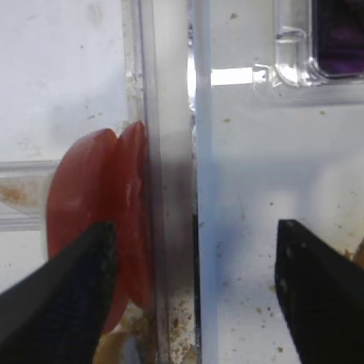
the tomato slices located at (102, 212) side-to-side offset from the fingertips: Left 0.034 m.
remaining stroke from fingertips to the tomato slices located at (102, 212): 0.023 m.
